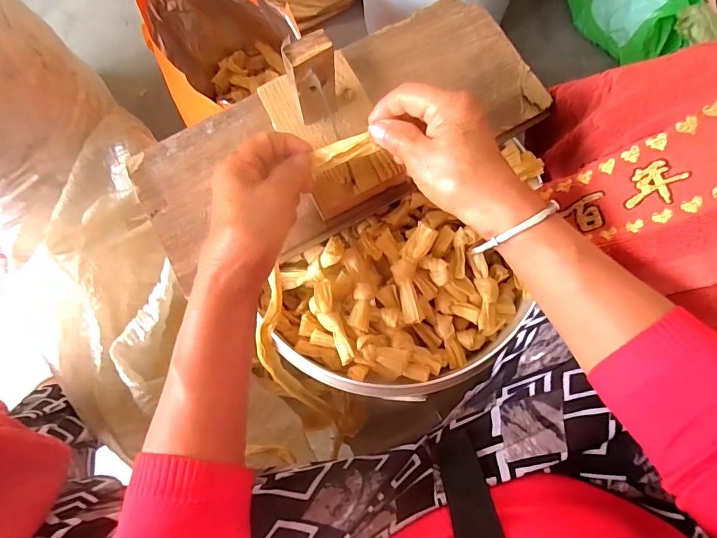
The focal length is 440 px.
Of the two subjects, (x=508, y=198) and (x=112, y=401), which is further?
(x=112, y=401)

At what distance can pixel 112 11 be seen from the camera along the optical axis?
2.942 ft

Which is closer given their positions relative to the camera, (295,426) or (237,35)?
(295,426)

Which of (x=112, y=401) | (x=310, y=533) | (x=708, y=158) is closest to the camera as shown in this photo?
(x=708, y=158)

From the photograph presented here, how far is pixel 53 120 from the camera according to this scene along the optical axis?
562 millimetres

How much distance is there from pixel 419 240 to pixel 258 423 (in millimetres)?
296

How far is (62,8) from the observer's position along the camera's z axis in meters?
0.872

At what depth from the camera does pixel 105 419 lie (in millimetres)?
491

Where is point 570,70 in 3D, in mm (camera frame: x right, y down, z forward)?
(362, -339, 749)

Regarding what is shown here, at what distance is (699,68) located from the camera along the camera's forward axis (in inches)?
11.19

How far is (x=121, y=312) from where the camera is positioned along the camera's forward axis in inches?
21.02

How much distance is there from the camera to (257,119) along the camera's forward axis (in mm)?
434

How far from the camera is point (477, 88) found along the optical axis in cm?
42.9

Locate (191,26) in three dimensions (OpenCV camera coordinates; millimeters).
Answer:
(-246, -357, 646)

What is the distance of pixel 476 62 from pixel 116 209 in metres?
0.477

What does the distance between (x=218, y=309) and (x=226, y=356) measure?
3.2 cm

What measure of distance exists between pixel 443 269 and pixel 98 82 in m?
0.630

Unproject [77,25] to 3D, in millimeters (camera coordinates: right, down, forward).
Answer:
(-558, -483, 869)

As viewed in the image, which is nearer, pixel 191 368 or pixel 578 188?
pixel 191 368

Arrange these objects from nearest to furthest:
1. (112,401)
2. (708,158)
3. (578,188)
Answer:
(708,158) < (578,188) < (112,401)

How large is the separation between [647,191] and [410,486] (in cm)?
28.4

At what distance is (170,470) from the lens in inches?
10.28

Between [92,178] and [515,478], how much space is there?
616 millimetres
